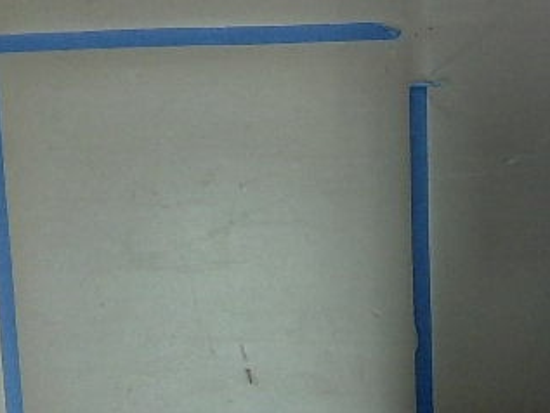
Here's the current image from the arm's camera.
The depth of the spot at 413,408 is 457 mm.
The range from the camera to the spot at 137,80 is 469 mm.
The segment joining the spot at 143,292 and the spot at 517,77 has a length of 246 mm.
